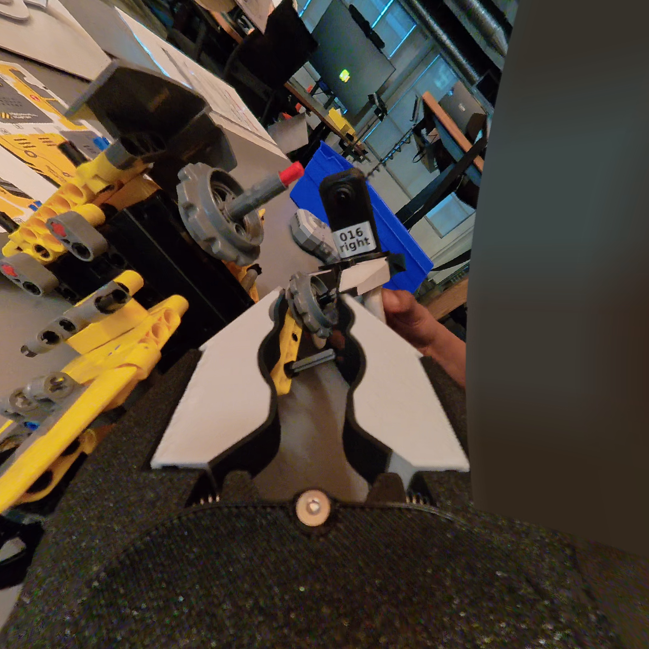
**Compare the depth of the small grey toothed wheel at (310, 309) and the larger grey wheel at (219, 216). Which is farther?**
That would be the small grey toothed wheel.

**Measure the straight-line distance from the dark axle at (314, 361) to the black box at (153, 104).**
~10.5 centimetres

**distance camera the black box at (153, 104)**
Estimated at 9.2 centimetres.

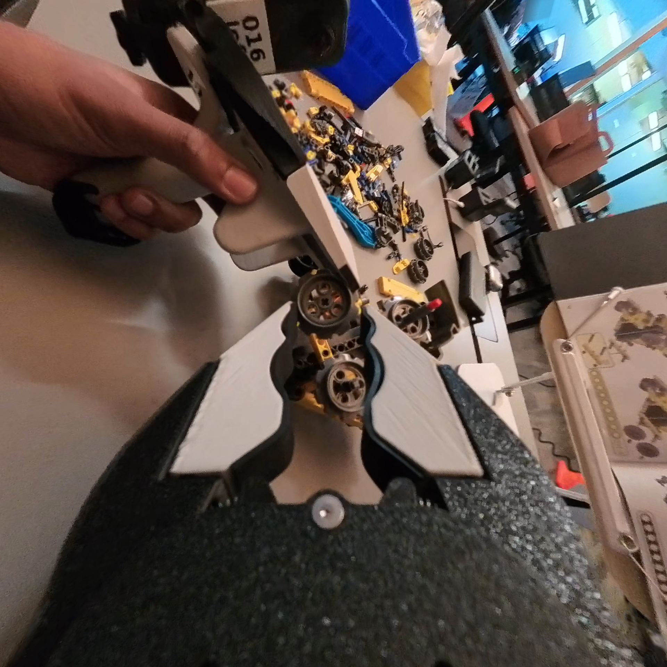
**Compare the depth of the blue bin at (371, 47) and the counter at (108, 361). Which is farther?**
That would be the blue bin.

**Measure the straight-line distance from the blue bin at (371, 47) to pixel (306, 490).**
~55.5 centimetres

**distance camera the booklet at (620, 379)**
Estimated at 30.1 centimetres.

